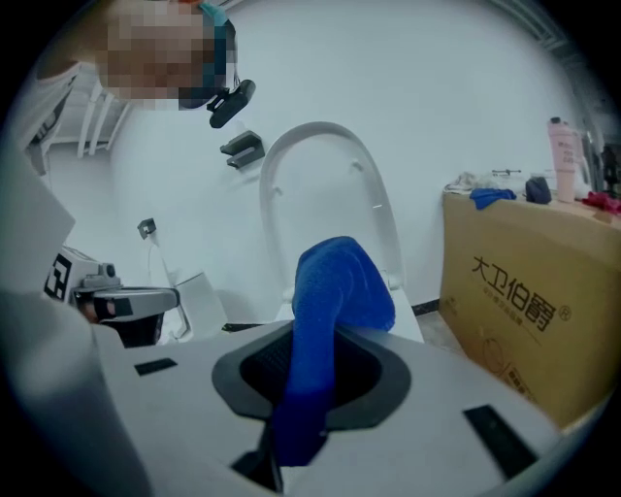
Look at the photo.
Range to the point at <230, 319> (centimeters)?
100.6 centimeters from the camera.
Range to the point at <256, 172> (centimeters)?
61.4 centimeters from the camera.
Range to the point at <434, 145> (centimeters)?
43.4 centimeters from the camera.
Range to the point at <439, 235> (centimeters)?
55.5 centimeters from the camera.
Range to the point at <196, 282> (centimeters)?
59.5 centimeters from the camera.
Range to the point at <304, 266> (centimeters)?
11.0 centimeters from the camera.
